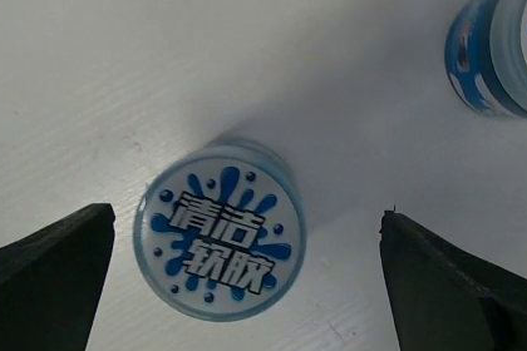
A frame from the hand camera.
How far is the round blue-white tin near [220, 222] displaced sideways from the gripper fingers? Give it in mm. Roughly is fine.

Left by 10 millimetres.

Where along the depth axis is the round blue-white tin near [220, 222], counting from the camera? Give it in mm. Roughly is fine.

Approx. 177 millimetres.

